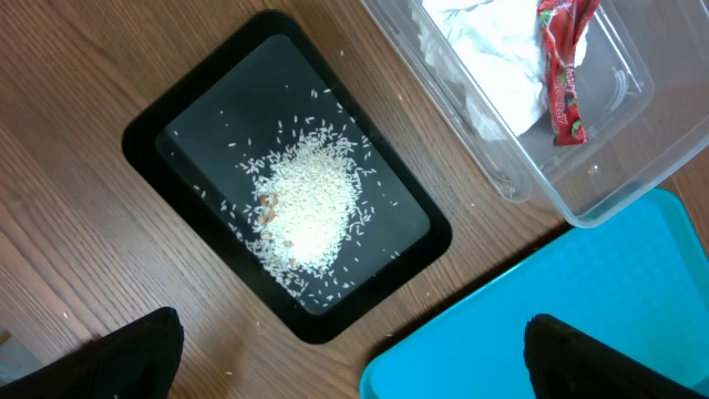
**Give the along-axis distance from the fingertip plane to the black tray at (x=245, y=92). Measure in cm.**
Close to 28.2 cm.

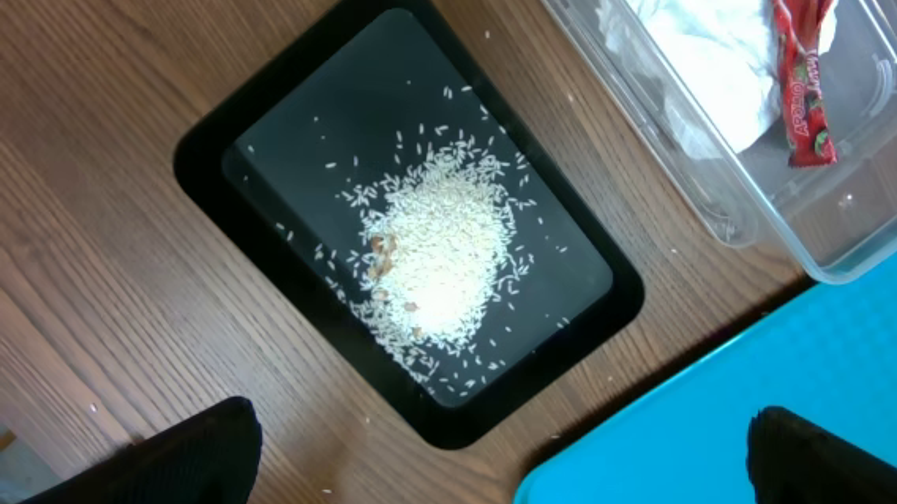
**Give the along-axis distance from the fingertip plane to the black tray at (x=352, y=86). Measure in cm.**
Close to 28.2 cm.

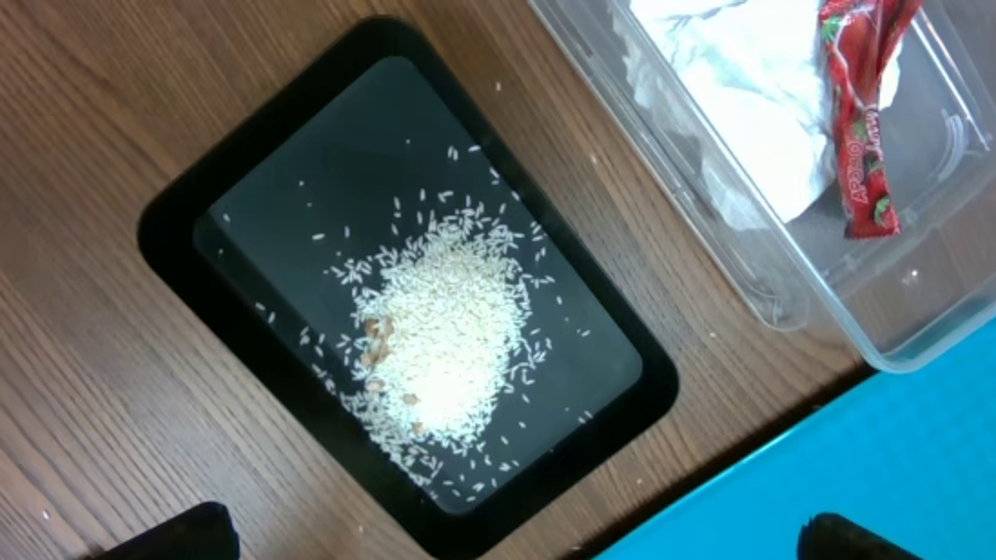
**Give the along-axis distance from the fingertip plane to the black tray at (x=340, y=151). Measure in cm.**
Close to 28.2 cm.

